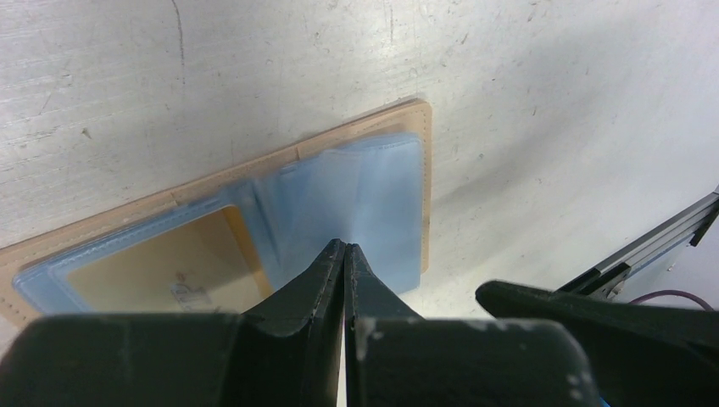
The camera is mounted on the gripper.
point (481, 121) camera range:
176 millimeters.
range point (537, 114) to point (689, 203):
401 millimeters.
lens-to-point (537, 114) distance:
196 millimeters.
lens-to-point (453, 61) distance:
148 millimeters.
front-most of point (689, 203), point (660, 84):
Point (660, 84).
